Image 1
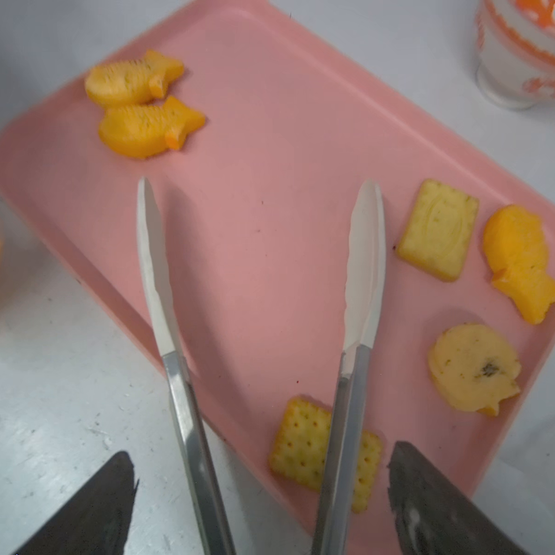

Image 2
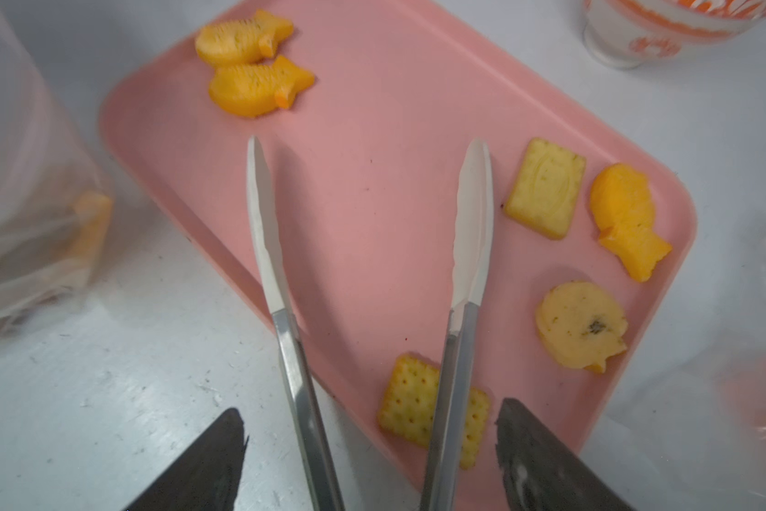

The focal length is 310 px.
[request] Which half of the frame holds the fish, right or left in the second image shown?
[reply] Left.
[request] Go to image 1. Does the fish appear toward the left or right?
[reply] Left.
